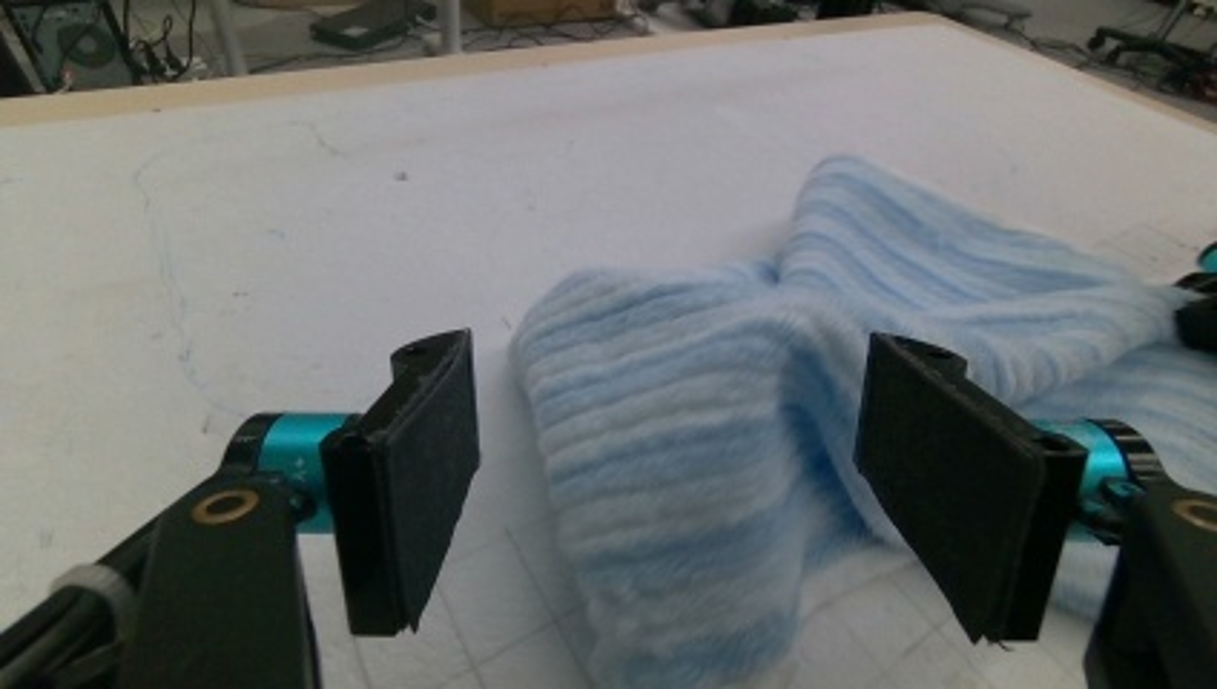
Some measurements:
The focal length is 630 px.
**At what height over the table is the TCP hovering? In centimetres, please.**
6.0 centimeters.

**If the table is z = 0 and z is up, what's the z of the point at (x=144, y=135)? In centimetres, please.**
0.0 centimeters.

